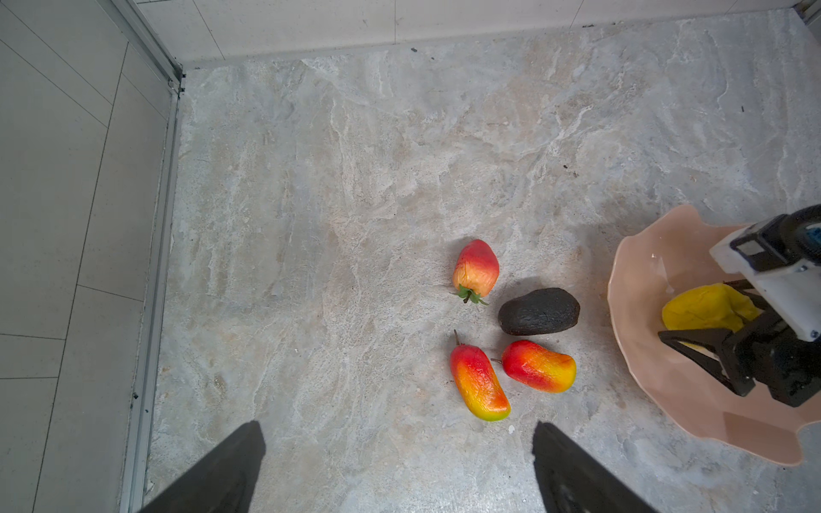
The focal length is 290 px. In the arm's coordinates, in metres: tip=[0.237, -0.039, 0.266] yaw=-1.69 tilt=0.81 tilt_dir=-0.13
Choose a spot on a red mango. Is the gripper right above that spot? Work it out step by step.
Red mango: at (534, 366)
Going straight down, the gripper lands at: (395, 390)
Gap right in the image ≈ 0.155 m
Gap up in the image ≈ 0.024 m
Image right, in the arm's axes = (cos(yaw), sin(yaw)) = (cos(-1.69), sin(-1.69)) = (-0.119, -0.993)
Image up, in the arm's axes = (-sin(yaw), cos(yaw)) = (0.993, -0.119)
Move = gap right × image right + gap up × image up = 0.155 × (-0.119, -0.993) + 0.024 × (0.993, -0.119) = (0.005, -0.157) m
Goal = tip + move = (0.237, -0.039) + (0.005, -0.157) = (0.242, -0.196) m
Distance to move = √(0.005² + (-0.157)²) = 0.157 m
Lined up (within 0.02 m)? 0.157 ≥ 0.02, so no
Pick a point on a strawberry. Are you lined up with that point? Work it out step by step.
Strawberry: at (477, 266)
Going straight down, the gripper lands at: (395, 390)
Gap right in the image ≈ 0.098 m
Gap up in the image ≈ 0.131 m
Image right, in the arm's axes = (cos(yaw), sin(yaw)) = (cos(-1.69), sin(-1.69)) = (-0.119, -0.993)
Image up, in the arm's axes = (-sin(yaw), cos(yaw)) = (0.993, -0.119)
Move = gap right × image right + gap up × image up = 0.098 × (-0.119, -0.993) + 0.131 × (0.993, -0.119) = (0.118, -0.113) m
Goal = tip + move = (0.237, -0.039) + (0.118, -0.113) = (0.355, -0.152) m
Distance to move = √(0.118² + (-0.113)²) = 0.163 m
Lined up (within 0.02 m)? 0.163 ≥ 0.02, so no
